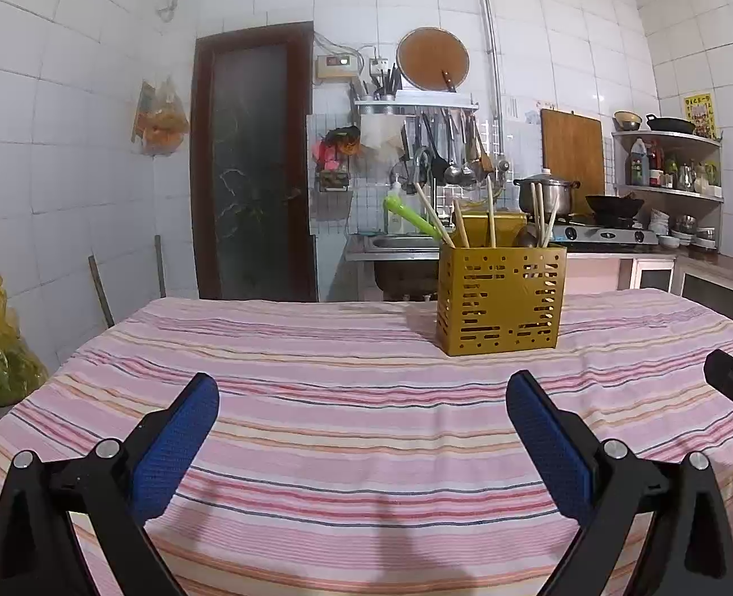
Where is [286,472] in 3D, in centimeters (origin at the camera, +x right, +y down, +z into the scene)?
(-5.5, 12.3, 21.9)

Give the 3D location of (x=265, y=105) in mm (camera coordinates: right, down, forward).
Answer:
(-505, -953, 1502)

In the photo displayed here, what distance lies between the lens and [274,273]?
174.5 cm

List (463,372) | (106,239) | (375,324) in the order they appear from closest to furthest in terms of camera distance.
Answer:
(463,372) → (375,324) → (106,239)

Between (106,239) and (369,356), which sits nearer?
(369,356)

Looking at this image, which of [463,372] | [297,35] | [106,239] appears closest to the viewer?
[463,372]

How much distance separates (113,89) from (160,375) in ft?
5.16

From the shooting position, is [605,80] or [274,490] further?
[605,80]

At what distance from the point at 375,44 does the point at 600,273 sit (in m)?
1.50

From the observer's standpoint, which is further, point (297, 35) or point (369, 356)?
point (297, 35)

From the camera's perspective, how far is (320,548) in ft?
0.52

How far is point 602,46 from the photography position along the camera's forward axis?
54.05 inches

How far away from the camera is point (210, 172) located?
1587 mm

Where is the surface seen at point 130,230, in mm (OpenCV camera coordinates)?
(-1146, -312, 1401)

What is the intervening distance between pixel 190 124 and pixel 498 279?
177.3 cm

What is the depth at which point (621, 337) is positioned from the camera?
0.40m

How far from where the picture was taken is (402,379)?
0.35 m

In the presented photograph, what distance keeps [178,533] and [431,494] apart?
0.16 m

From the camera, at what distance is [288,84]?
146.4cm

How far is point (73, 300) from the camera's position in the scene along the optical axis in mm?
1006

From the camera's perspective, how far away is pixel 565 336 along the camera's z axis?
0.42 meters

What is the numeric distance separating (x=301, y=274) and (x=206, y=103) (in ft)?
3.44

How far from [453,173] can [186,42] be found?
1.61 meters
